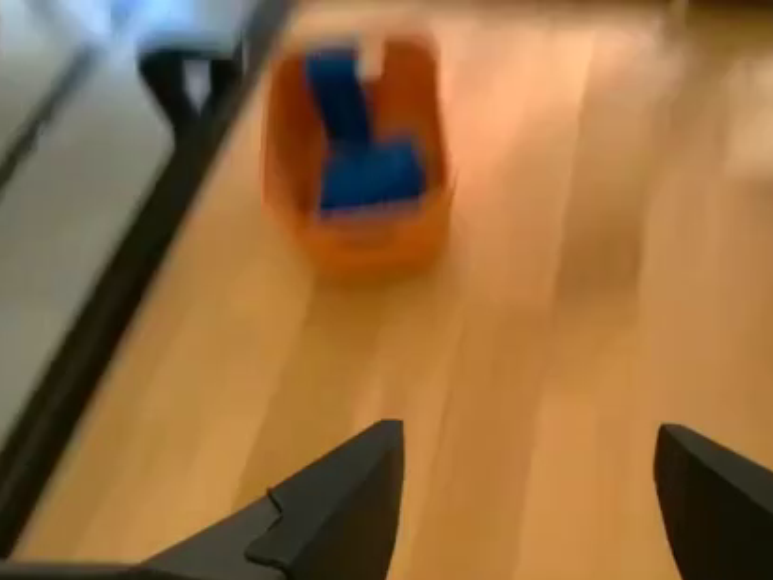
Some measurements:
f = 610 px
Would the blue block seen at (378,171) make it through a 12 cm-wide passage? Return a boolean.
True
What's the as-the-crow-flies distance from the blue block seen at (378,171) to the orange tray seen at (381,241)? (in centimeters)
I get 7.1 cm.
